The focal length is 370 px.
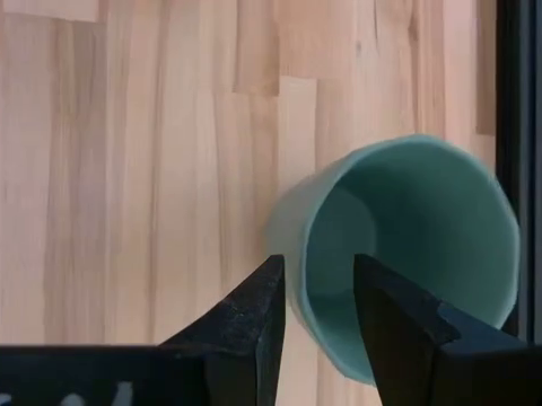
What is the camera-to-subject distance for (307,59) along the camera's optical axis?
22.2cm

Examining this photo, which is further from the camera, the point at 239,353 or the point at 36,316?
the point at 36,316

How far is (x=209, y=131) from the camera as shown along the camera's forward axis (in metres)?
0.21

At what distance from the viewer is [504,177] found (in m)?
0.25

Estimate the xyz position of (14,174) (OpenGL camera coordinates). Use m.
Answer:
(-0.126, 0.014, -0.185)

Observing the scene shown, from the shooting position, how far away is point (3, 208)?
18.4cm

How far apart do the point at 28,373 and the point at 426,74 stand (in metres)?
0.26

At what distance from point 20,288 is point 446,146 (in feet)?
0.68

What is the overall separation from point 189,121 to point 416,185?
12.4 cm

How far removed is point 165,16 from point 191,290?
0.497 ft

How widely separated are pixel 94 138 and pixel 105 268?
68 mm

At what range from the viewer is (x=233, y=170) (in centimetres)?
21.0

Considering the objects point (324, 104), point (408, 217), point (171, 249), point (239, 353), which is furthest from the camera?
point (324, 104)

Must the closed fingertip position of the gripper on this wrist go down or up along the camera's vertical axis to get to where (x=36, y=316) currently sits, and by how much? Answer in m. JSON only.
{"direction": "down", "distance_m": 0.038}

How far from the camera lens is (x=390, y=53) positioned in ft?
0.77

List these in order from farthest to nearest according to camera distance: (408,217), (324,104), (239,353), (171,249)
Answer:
(324,104)
(171,249)
(408,217)
(239,353)

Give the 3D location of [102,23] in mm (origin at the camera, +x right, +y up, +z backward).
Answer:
(-88, 94, -195)

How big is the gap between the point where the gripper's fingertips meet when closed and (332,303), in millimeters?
105

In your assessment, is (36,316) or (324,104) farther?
(324,104)

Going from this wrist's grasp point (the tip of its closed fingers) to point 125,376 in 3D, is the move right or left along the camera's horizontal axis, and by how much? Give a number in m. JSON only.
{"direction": "left", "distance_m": 0.030}

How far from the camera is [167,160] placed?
0.20 m

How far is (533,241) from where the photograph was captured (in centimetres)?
24.3

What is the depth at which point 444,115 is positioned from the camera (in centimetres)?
24.4

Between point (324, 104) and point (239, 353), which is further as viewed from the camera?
point (324, 104)

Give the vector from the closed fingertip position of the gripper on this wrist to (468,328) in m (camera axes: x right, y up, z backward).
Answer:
(0.018, -0.003, 0.047)

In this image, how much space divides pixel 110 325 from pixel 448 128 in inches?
9.51

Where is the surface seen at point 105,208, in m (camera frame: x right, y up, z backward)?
(-0.086, -0.003, -0.195)
